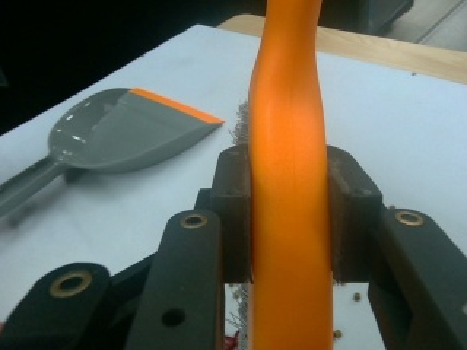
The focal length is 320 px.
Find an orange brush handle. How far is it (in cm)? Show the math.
Location: (291, 302)
Endpoints: (253, 174), (326, 174)
Apparent size = 326 − 253 = 73 px
True size ≈ 2.0 cm
Depth = focal length × true size / apparent size = 320 × 2.0 / 73 = 8.8 cm
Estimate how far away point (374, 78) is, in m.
0.367
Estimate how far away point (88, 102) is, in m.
0.401
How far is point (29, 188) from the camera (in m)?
0.294
